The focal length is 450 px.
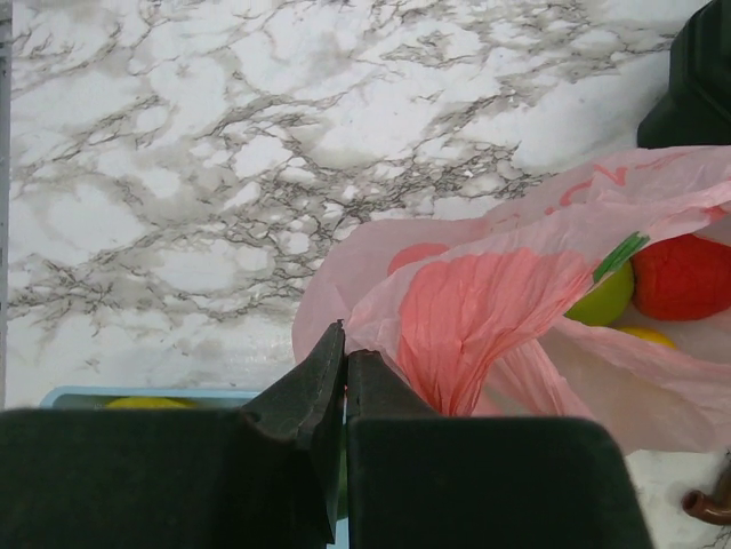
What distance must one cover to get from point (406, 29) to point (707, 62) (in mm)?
269

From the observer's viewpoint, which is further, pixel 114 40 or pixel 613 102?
pixel 114 40

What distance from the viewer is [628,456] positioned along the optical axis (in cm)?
36.0

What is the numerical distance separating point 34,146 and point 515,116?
490 mm

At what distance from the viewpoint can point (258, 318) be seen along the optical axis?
16.03 inches

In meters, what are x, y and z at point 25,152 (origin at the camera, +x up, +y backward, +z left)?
(0.132, -0.461, 0.357)

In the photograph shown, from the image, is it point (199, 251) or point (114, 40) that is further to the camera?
point (114, 40)

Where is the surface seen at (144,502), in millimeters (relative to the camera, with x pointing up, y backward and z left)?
(-15, -29, 15)

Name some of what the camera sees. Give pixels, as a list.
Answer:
- fake fruits [682,277]
- plastic bag [480,309]

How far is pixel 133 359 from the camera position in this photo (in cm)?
40.9

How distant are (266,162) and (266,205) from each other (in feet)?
0.143

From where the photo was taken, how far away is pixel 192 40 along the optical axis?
471 mm

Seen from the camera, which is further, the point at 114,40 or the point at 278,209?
the point at 114,40

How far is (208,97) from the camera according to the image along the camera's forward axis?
45.5 centimetres

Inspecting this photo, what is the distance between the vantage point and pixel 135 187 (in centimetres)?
44.3

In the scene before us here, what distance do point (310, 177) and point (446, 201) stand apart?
0.430 feet

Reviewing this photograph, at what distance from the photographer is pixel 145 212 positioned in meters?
0.436

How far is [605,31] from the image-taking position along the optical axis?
43.3cm
